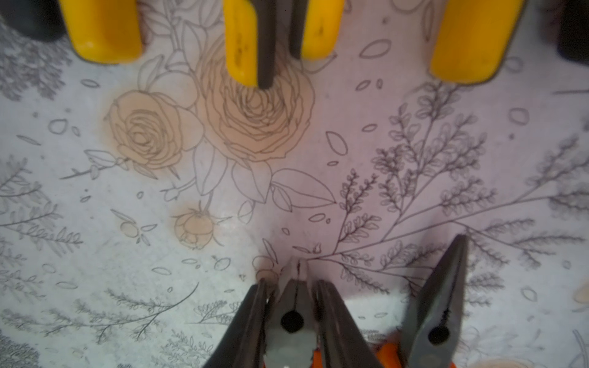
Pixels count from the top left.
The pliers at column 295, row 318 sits 1.4 cm from the gripper's fingertips.
